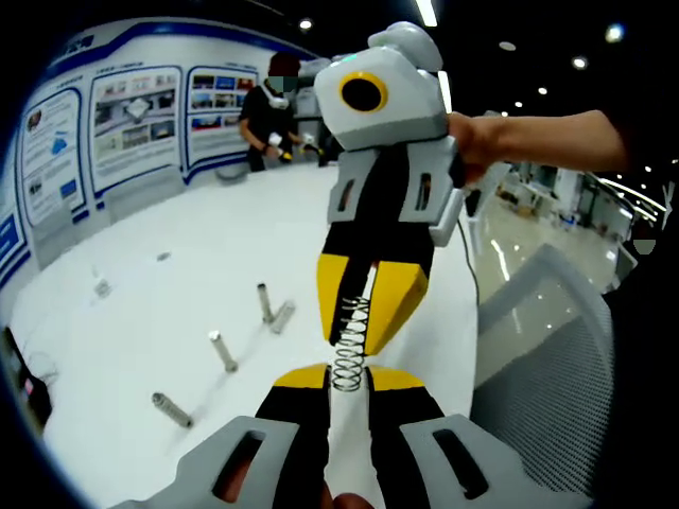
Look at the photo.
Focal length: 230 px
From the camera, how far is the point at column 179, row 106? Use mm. 1291 millimeters.
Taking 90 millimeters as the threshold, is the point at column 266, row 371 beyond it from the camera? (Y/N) Y.
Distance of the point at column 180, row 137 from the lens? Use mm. 1475 millimeters.
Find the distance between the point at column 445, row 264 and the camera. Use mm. 426 millimeters.
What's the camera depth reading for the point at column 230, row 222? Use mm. 550 millimeters.
